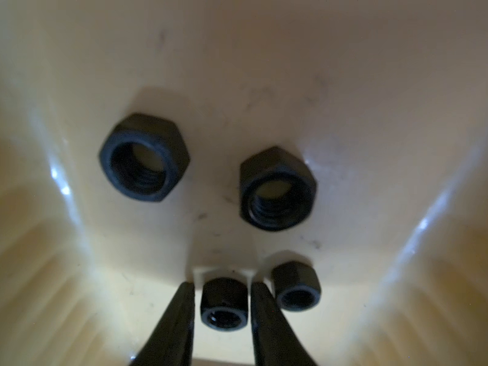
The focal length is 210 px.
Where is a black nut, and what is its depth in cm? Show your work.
Location: (224, 307)
Endpoints: (201, 303), (248, 304)
Size in the image = √((248 - 201)² + (304 - 303)²) = 47 px
True size ≈ 2.0 cm
Depth = focal length × true size / size in the image = 210 × 2.0 / 47 = 8.9 cm
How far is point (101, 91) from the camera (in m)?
0.06
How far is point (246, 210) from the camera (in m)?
0.06
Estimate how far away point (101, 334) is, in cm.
10.6
